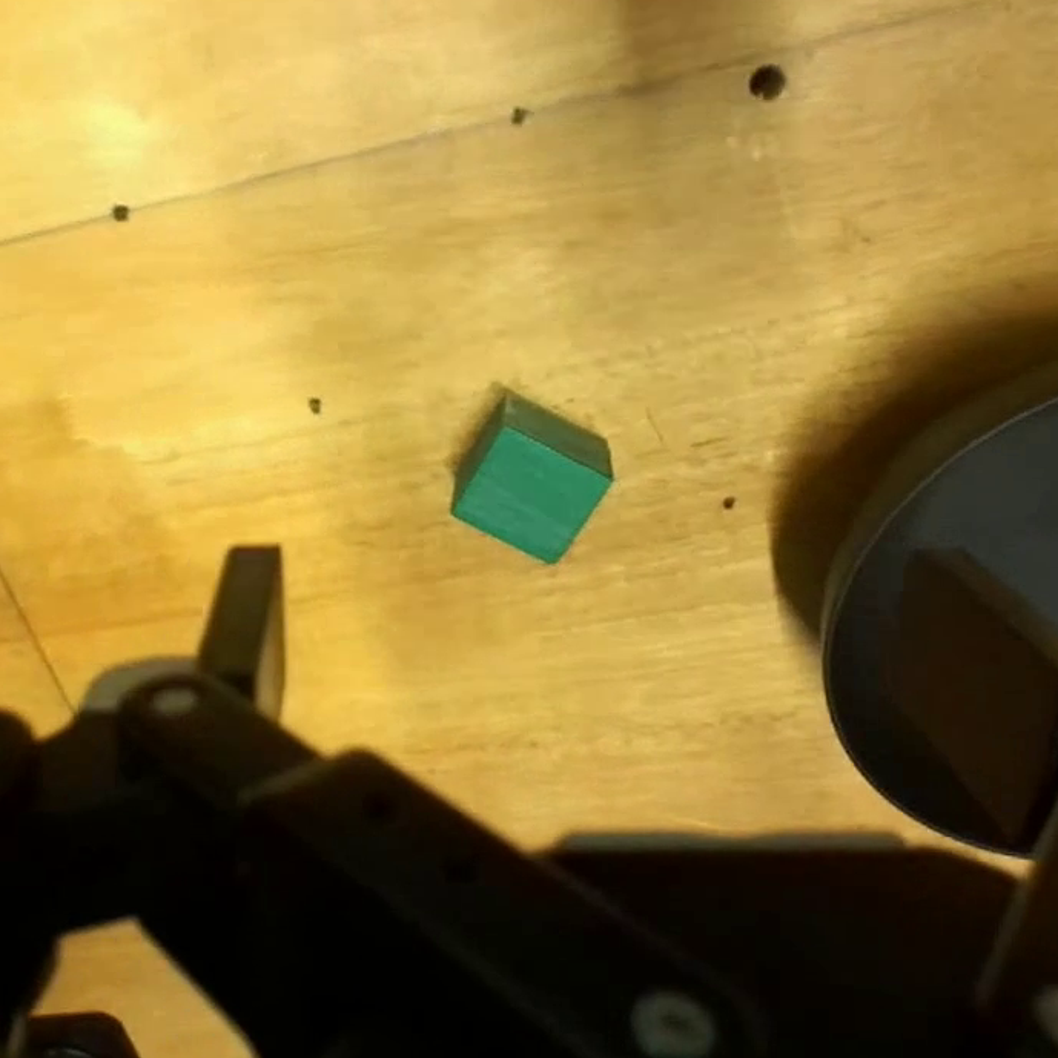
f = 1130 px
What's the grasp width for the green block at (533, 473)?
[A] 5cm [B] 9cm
[A]
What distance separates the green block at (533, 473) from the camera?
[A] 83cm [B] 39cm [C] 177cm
[B]
